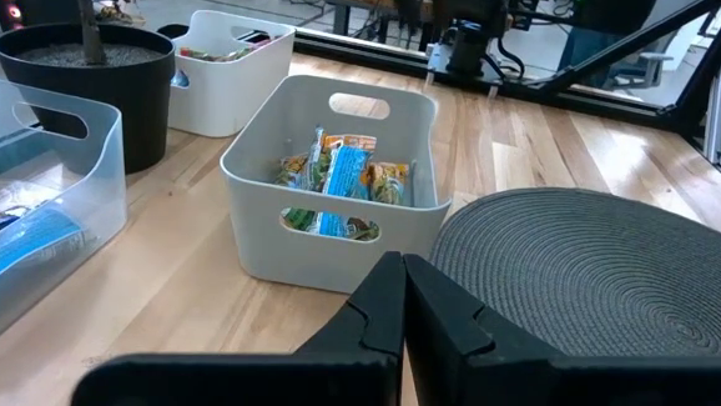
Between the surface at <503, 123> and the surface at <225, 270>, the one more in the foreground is the surface at <225, 270>.
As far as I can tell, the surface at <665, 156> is 0.574 metres from the camera.
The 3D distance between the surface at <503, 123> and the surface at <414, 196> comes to 0.301 metres.
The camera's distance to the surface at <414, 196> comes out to 0.367 metres.
